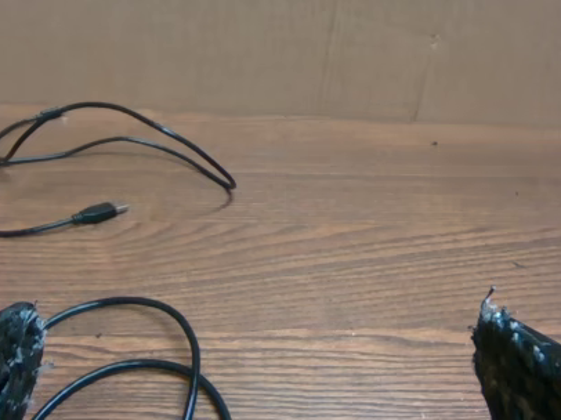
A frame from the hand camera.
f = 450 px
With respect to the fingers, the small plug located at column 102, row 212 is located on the left.
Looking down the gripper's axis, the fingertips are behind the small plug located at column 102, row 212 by 26.4 centimeters.
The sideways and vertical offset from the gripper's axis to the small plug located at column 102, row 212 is 14.1 centimeters left and 13.1 centimeters down.
